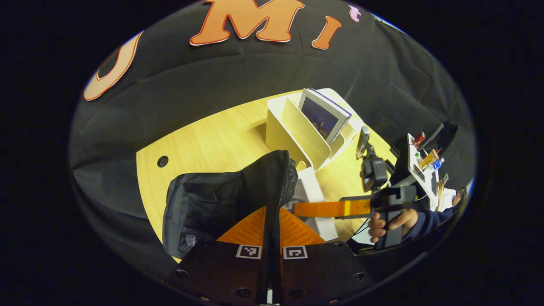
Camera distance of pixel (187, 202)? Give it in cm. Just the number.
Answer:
29.7
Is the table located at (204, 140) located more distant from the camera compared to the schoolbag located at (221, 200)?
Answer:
yep
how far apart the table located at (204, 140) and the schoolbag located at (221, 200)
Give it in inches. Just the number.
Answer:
10.6
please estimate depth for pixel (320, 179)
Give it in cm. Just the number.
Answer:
44.3
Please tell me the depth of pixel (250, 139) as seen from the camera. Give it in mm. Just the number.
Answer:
495
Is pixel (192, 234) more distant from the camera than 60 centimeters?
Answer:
nope
